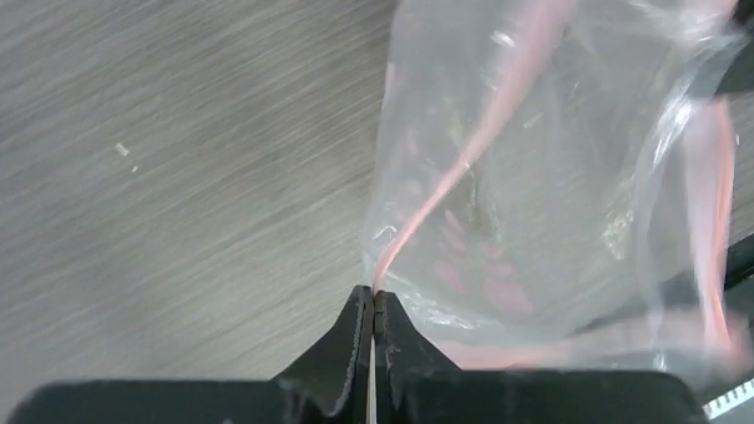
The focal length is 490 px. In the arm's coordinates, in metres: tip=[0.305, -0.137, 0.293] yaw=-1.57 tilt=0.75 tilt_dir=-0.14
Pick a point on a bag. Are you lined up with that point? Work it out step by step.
Bag: at (547, 226)
Spot straight below the gripper: (336, 211)
Error right in the picture ≈ 0.200 m
Error up in the picture ≈ -0.016 m
Picture right, in the arm's axes = (cos(yaw), sin(yaw)) = (cos(-1.57), sin(-1.57)) = (0.001, -1.000)
Picture up, in the arm's axes = (-sin(yaw), cos(yaw)) = (1.000, 0.001)
Move = error right × picture right + error up × picture up = 0.200 × (0.001, -1.000) + (-0.016) × (1.000, 0.001) = (-0.016, -0.200) m
Target = tip + move = (0.305, -0.137) + (-0.016, -0.200) = (0.289, -0.337) m
Distance to move = √((-0.016)² + (-0.200)²) = 0.201 m
Lined up (within 0.02 m)? 0.201 ≥ 0.02, so no
